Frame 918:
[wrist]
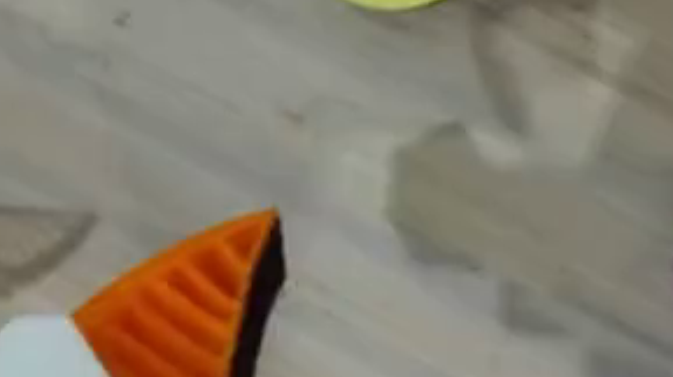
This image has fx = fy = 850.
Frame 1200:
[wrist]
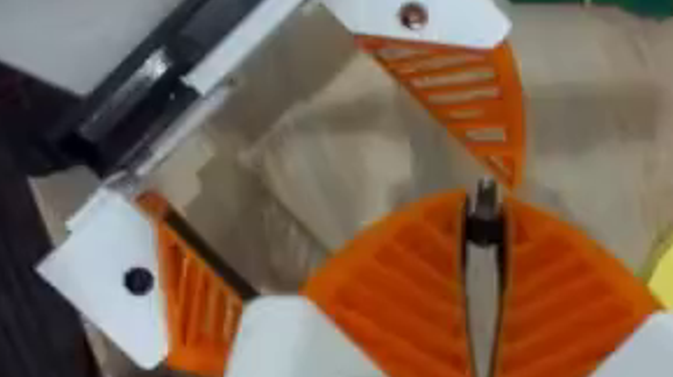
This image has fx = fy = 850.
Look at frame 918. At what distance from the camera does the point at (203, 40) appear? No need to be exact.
About 38 centimeters.

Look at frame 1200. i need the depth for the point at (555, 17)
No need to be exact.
45 centimeters or so.

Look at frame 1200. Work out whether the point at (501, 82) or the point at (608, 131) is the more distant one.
The point at (608, 131), it's more distant.

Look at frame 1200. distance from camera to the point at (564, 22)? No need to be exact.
It's roughly 45 centimeters from the lens.

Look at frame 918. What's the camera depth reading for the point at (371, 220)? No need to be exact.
Somewhere near 38 centimeters.

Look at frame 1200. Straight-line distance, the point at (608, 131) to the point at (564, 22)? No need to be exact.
approx 6 centimeters

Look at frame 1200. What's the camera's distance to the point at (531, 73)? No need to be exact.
Estimated at 45 centimeters.

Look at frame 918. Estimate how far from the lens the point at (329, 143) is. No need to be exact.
Estimated at 38 centimeters.

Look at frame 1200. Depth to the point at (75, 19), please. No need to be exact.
Roughly 25 centimeters.

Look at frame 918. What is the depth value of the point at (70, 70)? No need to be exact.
I'd say 40 centimeters.

